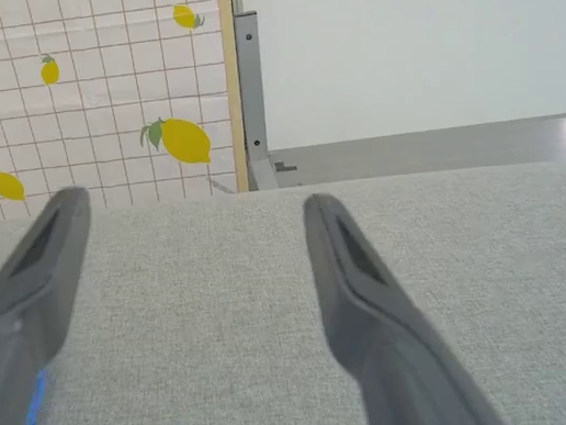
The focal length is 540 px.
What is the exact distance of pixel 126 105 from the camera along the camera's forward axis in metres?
0.873

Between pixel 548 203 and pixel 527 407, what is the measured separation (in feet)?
0.630

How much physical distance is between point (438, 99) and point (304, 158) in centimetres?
29.3

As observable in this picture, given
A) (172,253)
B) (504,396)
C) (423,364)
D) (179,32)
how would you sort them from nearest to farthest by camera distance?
(423,364), (504,396), (172,253), (179,32)

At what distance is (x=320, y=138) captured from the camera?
117.0 centimetres

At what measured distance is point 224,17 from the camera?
82.4 centimetres

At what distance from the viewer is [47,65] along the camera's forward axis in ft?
2.677

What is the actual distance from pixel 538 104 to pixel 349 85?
39.9 centimetres

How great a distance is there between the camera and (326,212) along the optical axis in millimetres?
101

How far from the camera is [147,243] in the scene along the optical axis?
372mm

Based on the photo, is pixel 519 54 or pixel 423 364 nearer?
pixel 423 364

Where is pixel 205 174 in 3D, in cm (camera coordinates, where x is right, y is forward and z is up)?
(-13.7, 96.2, 6.8)

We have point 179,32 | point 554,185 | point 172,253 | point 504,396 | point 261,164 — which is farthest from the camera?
point 261,164

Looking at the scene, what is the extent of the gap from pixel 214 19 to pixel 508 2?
1.958 feet

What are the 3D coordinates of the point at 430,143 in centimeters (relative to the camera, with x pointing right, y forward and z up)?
(30.5, 120.6, 14.9)

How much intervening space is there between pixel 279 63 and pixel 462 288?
823 millimetres

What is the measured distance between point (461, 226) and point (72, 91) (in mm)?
686

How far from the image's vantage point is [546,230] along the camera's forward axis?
0.373 m

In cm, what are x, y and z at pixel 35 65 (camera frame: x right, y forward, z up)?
(-40.1, 81.3, 23.9)

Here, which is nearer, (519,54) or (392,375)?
(392,375)

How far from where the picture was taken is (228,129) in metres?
0.923

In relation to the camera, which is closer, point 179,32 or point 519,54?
point 179,32

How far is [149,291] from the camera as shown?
1.053ft
